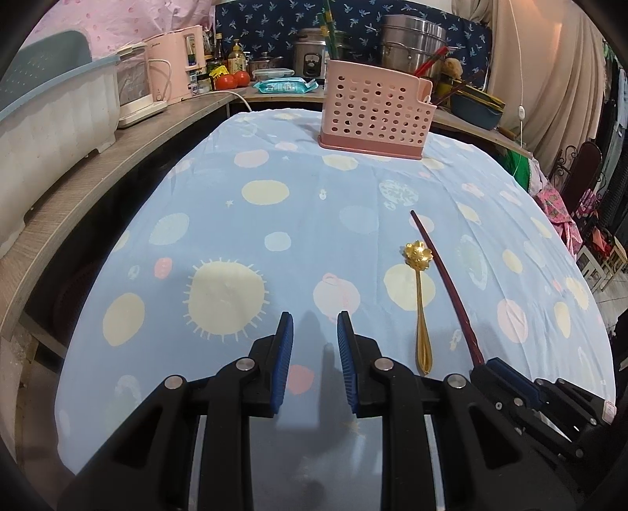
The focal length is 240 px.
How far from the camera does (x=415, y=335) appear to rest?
157 mm

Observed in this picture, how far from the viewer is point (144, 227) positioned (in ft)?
0.70

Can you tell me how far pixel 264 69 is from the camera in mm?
753

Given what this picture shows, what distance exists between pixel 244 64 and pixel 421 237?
112.8 centimetres

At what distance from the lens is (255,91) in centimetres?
66.2

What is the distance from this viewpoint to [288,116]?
0.47m

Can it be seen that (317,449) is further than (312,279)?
No

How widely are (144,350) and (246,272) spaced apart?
0.333 feet

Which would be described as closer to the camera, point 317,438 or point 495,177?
point 317,438

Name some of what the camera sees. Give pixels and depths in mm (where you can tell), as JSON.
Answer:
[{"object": "plastic tub", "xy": [51, 117]}, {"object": "wooden shelf", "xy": [98, 173]}, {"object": "holder", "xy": [373, 112], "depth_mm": 313}, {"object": "spoon", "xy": [420, 298], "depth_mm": 179}, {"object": "pink appliance", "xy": [176, 66]}]

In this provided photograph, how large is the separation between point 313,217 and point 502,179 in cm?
45.1

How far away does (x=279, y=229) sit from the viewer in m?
0.22

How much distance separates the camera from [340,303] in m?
0.17

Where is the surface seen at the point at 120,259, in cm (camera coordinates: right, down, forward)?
(-19.3, 0.4, 18.3)

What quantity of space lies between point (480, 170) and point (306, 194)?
38.5 cm

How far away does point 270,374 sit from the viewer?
0.08 meters

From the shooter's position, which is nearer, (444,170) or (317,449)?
(317,449)

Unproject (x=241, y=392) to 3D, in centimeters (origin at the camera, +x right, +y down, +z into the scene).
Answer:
(-2.3, 4.3, 6.4)
